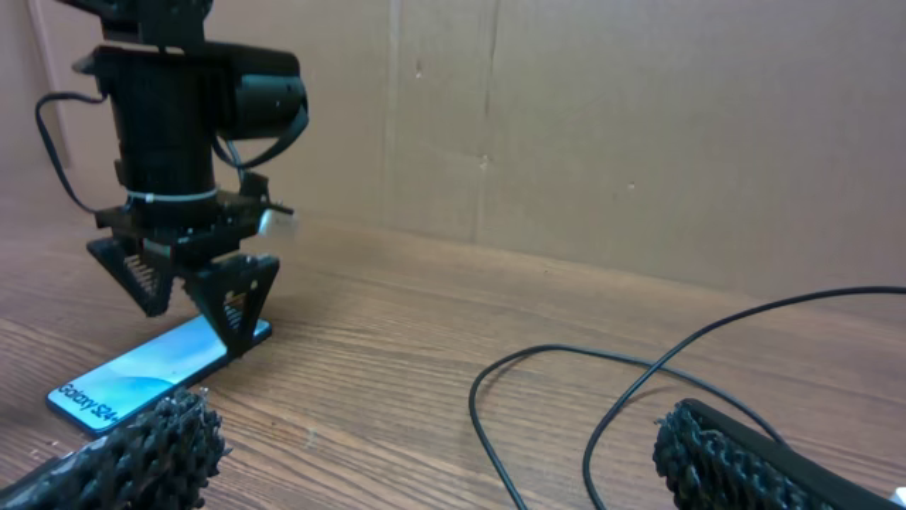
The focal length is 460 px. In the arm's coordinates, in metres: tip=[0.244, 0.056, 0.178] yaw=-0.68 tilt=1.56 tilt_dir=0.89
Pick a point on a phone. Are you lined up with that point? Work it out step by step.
Phone: at (171, 361)
Where the gripper would land if lowered vertically: below the picture
Offset right in the picture ≈ -0.217 m
Offset up in the picture ≈ 0.228 m
Picture right, in the arm's axes = (cos(yaw), sin(yaw)) = (cos(-0.68), sin(-0.68)) = (0.778, -0.629)
Picture up, in the arm's axes = (-sin(yaw), cos(yaw)) = (0.629, 0.778)
Move = offset right × picture right + offset up × picture up = -0.217 × (0.778, -0.629) + 0.228 × (0.629, 0.778) = (-0.025, 0.314) m
New position = tip + move = (0.244, 0.056) + (-0.025, 0.314) = (0.219, 0.370) m
Length of the move = √((-0.025)² + 0.314²) = 0.315 m
Lined up (within 0.02 m)? 0.315 ≥ 0.02, so no
